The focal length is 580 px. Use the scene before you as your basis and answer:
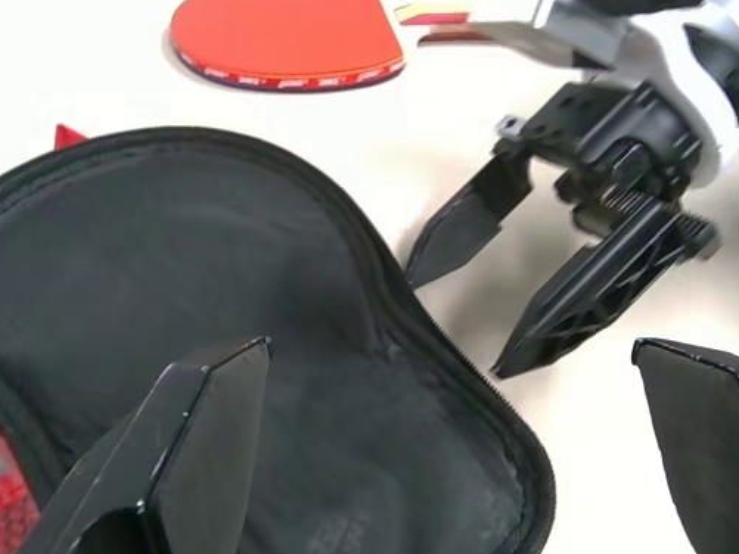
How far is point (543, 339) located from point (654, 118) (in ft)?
0.284

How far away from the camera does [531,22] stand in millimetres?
178

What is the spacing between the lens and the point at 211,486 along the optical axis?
0.072 meters

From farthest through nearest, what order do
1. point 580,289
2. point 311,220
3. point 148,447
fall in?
point 311,220 > point 580,289 > point 148,447

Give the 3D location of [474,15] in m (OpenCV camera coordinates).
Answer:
(0.035, -0.087, 0.195)

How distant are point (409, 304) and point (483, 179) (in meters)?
0.065

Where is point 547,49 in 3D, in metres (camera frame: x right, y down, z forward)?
(0.060, -0.077, 0.197)

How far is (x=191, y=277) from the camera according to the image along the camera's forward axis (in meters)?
0.226

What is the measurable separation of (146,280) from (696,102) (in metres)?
0.199

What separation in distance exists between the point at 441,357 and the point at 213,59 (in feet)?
0.924

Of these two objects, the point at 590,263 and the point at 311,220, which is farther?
the point at 311,220

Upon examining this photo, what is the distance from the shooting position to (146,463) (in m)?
0.062

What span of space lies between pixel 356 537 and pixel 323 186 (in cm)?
14.5

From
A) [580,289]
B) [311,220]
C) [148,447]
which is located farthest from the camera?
[311,220]

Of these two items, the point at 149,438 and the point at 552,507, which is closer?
the point at 149,438

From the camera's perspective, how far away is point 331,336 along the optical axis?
227mm

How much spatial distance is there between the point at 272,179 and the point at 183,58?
201mm

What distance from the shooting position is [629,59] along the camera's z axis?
194 millimetres

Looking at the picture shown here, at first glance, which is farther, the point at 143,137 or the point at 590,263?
the point at 143,137

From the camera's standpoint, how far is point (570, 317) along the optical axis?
0.584ft

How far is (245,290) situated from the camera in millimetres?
229

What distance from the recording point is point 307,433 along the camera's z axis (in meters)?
0.203

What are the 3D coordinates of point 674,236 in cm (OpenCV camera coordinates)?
(9.9, -1.3, 18.4)
